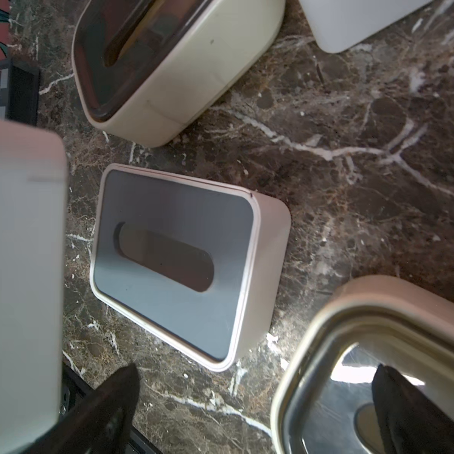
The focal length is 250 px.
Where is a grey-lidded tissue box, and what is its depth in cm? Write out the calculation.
Position in the image: (189, 244)
Edges: (167, 342), (200, 179)
Apparent size = sqrt((200 - 167)^2 + (342 - 179)^2) = 166 px
True size: about 12.3 cm
Distance from the camera = focal length * true size / apparent size = 250 * 12.3 / 166 = 18.5 cm
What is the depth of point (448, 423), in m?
0.067
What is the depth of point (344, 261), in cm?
19.6
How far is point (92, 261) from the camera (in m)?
0.256
